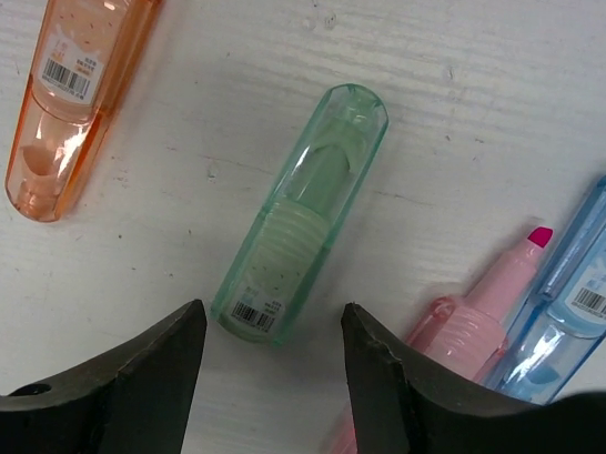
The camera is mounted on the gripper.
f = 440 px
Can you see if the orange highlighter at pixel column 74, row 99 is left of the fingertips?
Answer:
yes
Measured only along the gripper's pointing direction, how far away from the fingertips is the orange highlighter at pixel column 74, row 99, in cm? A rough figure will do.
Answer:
About 3 cm.
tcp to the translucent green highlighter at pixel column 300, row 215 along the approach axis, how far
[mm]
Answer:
Roughly 18 mm.
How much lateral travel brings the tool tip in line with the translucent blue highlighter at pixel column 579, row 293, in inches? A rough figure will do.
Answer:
Roughly 4 in to the right for the translucent blue highlighter at pixel column 579, row 293.
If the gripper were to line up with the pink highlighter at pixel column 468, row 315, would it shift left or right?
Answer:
Should be right.
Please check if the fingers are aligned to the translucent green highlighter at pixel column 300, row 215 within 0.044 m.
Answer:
yes
